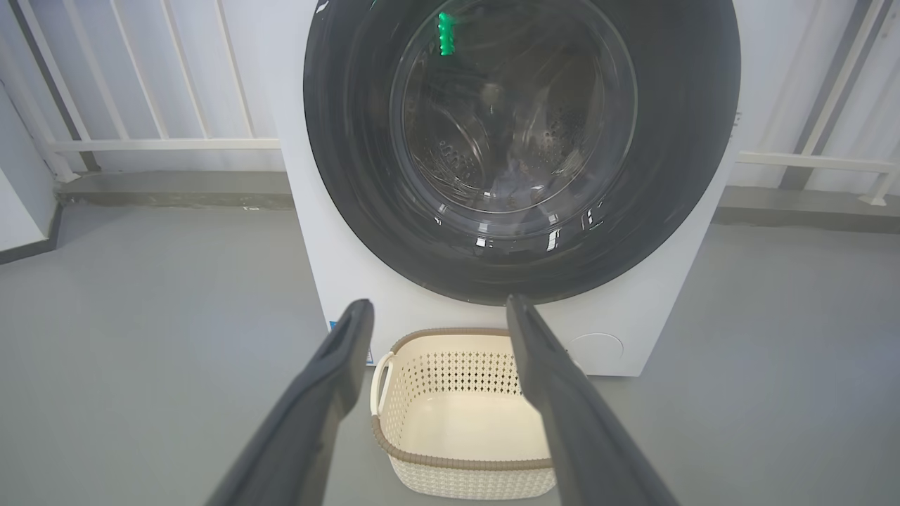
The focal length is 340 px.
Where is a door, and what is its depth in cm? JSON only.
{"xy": [351, 176], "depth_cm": 42.6}
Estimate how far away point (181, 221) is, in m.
1.154
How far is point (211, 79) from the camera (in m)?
1.043
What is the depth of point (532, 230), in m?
0.483
